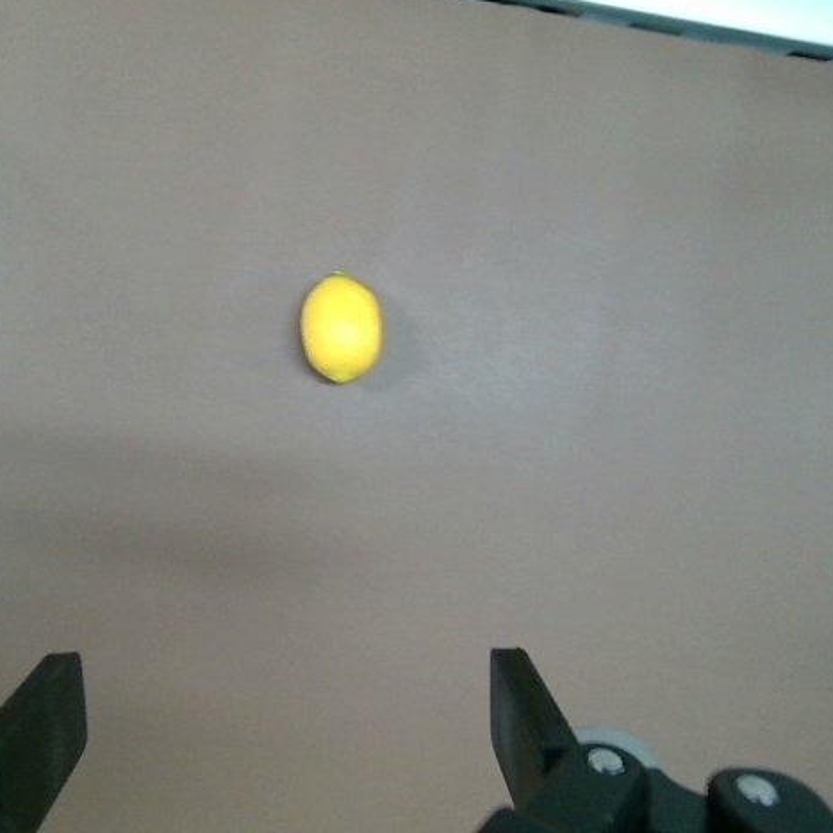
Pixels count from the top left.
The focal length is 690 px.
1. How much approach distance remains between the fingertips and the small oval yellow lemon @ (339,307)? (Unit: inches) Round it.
15 in
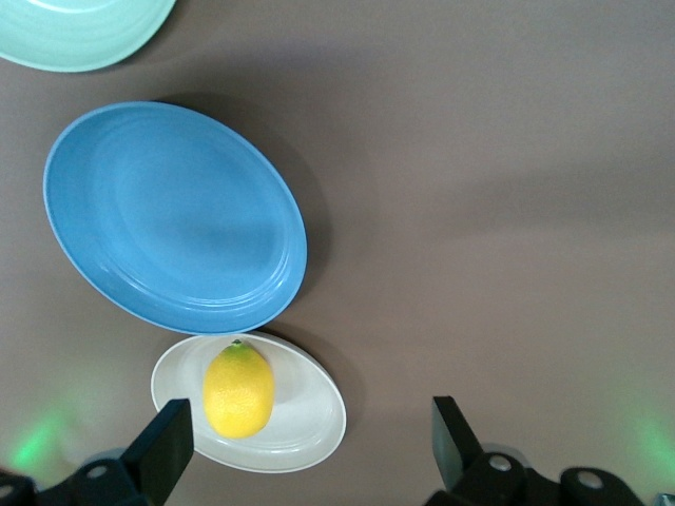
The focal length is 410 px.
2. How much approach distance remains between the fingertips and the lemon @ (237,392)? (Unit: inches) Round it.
7 in
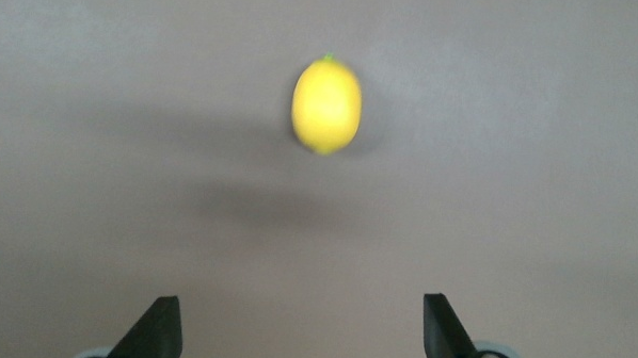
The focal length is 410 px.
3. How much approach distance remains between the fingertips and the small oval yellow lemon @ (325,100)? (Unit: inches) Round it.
8 in
